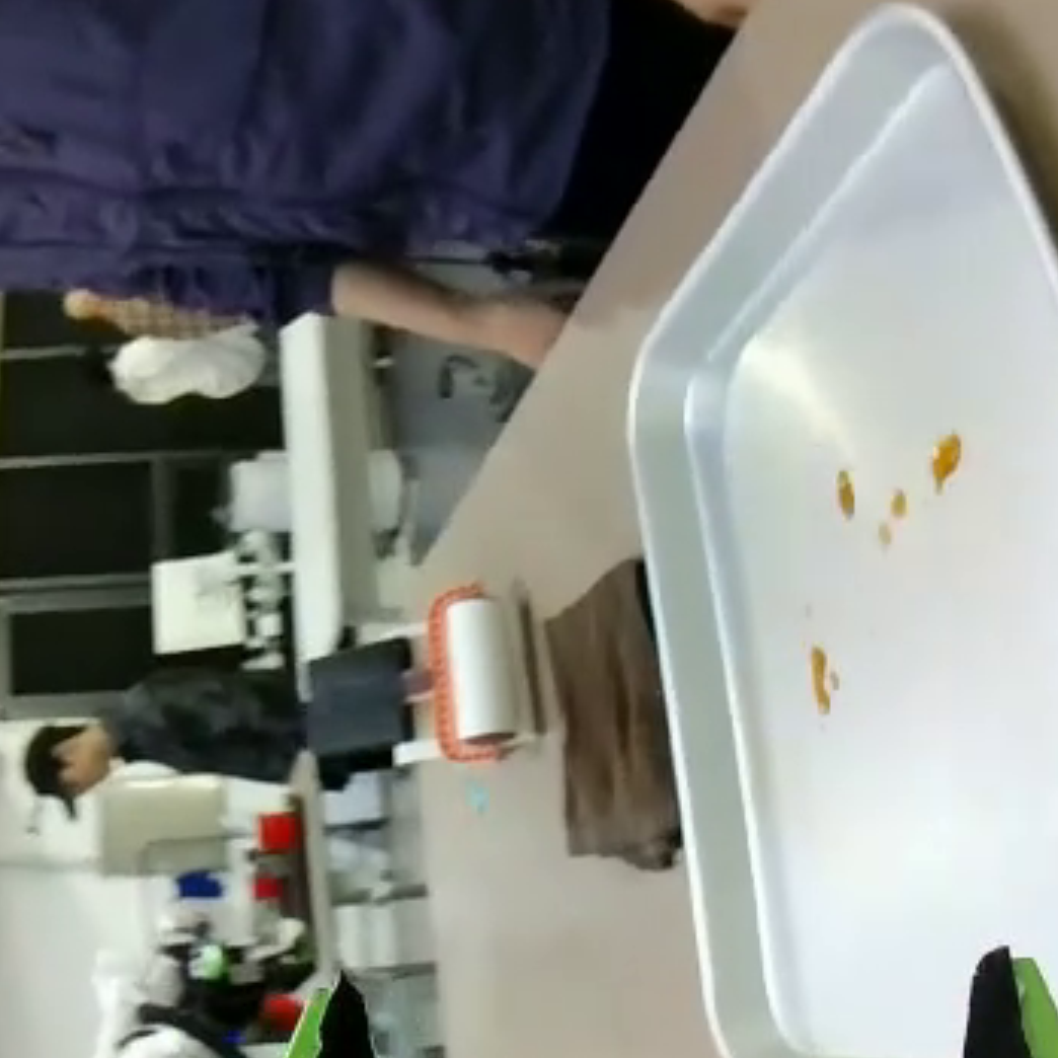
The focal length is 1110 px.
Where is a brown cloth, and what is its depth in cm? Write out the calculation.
Pixel: (624, 816)
Endpoints: (592, 587), (628, 861)
Size in the image = √((628 − 592)² + (861 − 587)²) = 276 px
Physical size ≈ 16.2 cm
Depth = focal length × physical size ÷ size in the image = 1110 × 16.2 ÷ 276 = 65.2 cm
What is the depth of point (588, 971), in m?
0.73
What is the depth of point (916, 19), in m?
0.29
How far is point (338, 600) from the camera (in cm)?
215.0
